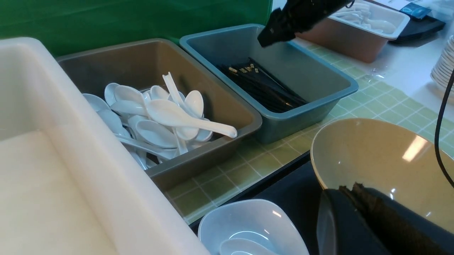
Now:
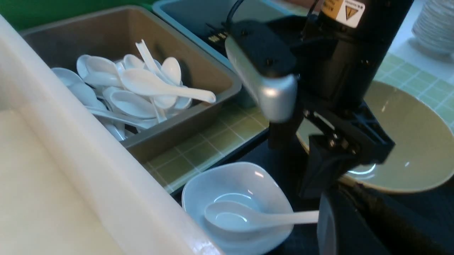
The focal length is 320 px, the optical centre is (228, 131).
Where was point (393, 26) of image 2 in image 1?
moved
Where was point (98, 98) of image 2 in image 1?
[123, 125]
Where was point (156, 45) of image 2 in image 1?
[181, 77]
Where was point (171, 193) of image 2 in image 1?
[187, 226]
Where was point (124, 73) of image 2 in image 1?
[149, 103]
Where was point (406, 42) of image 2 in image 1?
[424, 86]
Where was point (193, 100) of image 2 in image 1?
[214, 133]
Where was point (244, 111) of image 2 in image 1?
[262, 147]
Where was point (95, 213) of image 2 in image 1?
[111, 241]
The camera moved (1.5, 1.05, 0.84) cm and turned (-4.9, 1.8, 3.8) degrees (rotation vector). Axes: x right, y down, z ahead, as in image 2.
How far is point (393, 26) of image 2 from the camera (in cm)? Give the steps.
Match in image 1: it moved, so can't triangulate
Estimated depth ≈ 20.1 cm
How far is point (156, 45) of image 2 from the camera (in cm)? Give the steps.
Match in image 1: (181, 77)
Lens distortion: small
Without the rotation = (181, 77) rotated by (4.9, -1.8, -3.8) degrees = (165, 52)
Parallax in x = 165 - 156 = 9 px, too small to triangulate
Estimated depth ≈ 61.6 cm
